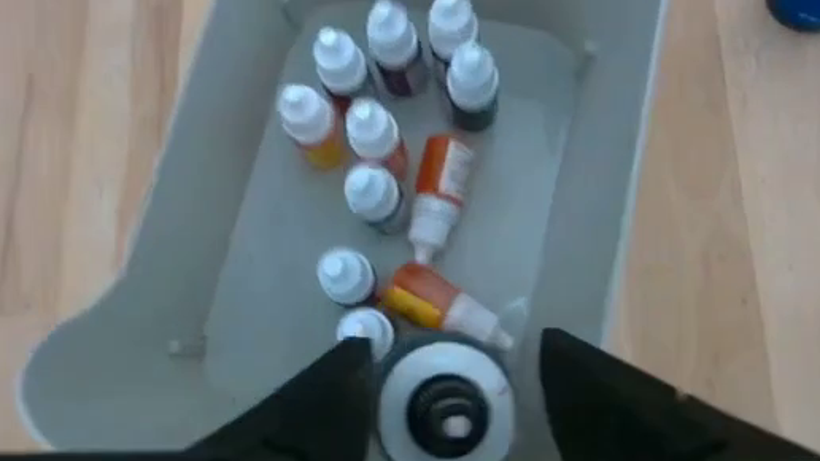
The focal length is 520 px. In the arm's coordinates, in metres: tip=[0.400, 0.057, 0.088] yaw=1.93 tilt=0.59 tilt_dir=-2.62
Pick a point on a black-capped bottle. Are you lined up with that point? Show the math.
Black-capped bottle: at (444, 412)
Going straight down, the gripper lands at: (462, 354)
Offset right in the picture ≈ -0.005 m
Offset up in the picture ≈ -0.016 m
Picture right, in the arm's axes = (cos(yaw), sin(yaw)) = (cos(1.93), sin(1.93)) = (-0.352, 0.936)
Picture up, in the arm's axes = (-sin(yaw), cos(yaw)) = (-0.936, -0.352)
Move = offset right × picture right + offset up × picture up = -0.005 × (-0.352, 0.936) + (-0.016) × (-0.936, -0.352) = (0.017, 0.001) m
New position = tip + move = (0.400, 0.057) + (0.017, 0.001) = (0.417, 0.058) m
Distance to move = √(0.017² + 0.001²) = 0.017 m
Lined up (within 0.02 m)? 0.017 < 0.02, so yes
